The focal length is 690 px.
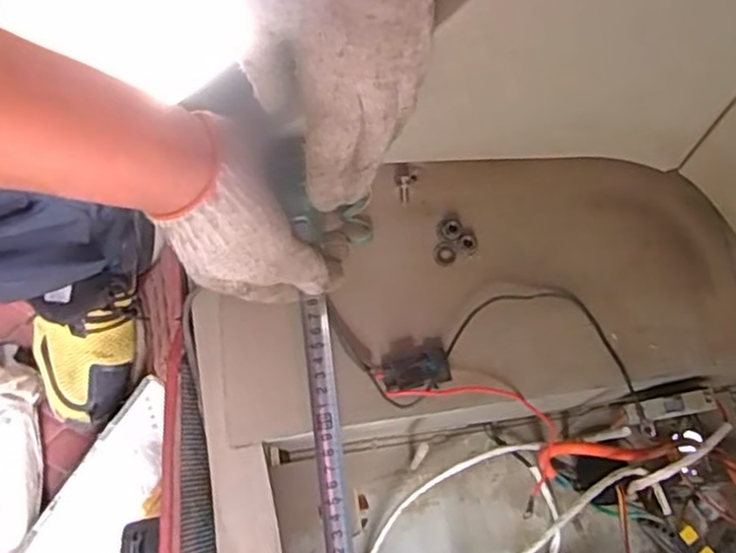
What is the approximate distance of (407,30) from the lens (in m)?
0.347

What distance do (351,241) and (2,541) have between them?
0.466m

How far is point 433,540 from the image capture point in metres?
0.669

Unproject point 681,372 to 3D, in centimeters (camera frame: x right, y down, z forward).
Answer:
(22.8, 6.9, 48.0)

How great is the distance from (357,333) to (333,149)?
171mm

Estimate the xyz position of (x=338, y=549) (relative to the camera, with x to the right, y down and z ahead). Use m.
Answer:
(-0.016, 0.168, 0.437)

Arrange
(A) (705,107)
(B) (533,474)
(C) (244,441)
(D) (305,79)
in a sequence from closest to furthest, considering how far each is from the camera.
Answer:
(D) (305,79)
(A) (705,107)
(C) (244,441)
(B) (533,474)

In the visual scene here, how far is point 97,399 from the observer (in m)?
0.734

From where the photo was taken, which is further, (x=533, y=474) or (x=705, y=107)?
(x=533, y=474)

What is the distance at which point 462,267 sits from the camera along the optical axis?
1.655ft

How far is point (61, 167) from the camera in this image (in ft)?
1.157

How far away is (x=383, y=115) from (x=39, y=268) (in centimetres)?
36.2

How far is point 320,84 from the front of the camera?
0.338 meters

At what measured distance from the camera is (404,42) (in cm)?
34.9

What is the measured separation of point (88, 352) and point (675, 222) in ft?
1.855

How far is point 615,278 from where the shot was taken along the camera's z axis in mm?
498

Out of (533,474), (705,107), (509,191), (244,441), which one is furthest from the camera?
(533,474)

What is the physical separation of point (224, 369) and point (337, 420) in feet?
0.283

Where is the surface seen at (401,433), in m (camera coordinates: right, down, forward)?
(0.038, 0.157, 0.700)

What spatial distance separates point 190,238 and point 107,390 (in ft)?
1.307

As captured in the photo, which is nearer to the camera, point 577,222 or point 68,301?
point 577,222

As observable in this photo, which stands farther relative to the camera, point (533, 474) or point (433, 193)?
point (533, 474)

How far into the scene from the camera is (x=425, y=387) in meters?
0.466
